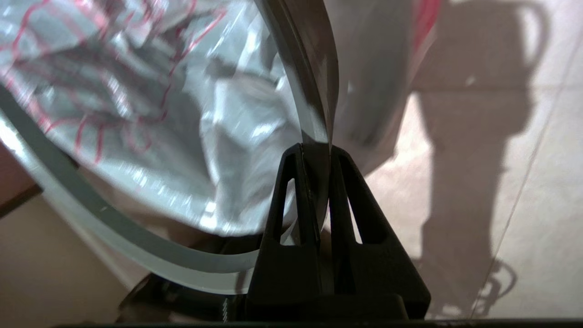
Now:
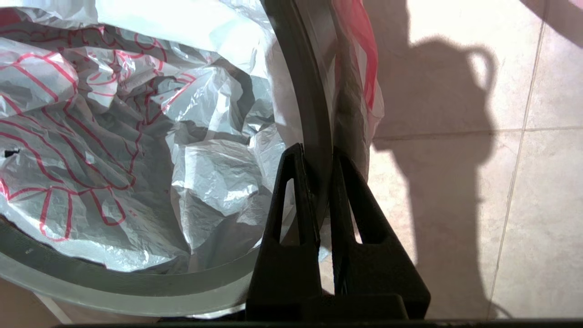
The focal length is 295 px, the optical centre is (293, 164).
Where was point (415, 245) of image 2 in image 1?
[430, 199]
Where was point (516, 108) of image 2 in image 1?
[559, 63]
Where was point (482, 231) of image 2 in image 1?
[499, 189]
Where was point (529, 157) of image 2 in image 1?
[562, 117]
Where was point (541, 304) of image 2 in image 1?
[544, 261]
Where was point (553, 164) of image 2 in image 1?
out of view
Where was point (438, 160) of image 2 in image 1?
[466, 114]
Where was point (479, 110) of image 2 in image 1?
[518, 63]
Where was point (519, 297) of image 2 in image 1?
[524, 254]
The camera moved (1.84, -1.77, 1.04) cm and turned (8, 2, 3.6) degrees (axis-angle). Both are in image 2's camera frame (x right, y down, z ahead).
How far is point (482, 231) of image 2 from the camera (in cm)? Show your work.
In image 1: (499, 189)
Lens distortion: small
Without the rotation = (499, 189) rotated by (-8, -2, -3.6) degrees = (490, 217)
Parallax in y = 217 - 231 = -14 px
Pixels from centre = 217 - 164 = 53 px
Depth = (focal length × move down - pixels from centre × move ahead) / parallax = (295 × (-1.77) - 53 × 1.04) / (-14) = (-522.15 - 55.12) / (-14) = -577.27 / (-14) = 41.2 cm
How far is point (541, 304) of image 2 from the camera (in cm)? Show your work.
In image 1: (544, 261)
Lens distortion: small
Without the rotation = (544, 261) rotated by (-8, -2, -3.6) degrees = (546, 289)
Parallax in y = 289 - 304 = -15 px
Pixels from centre = 289 - 164 = 125 px
Depth = (focal length × move down - pixels from centre × move ahead) / parallax = (295 × (-1.77) - 125 × 1.04) / (-15) = (-522.15 - 130) / (-15) = -652.15 / (-15) = 43.5 cm
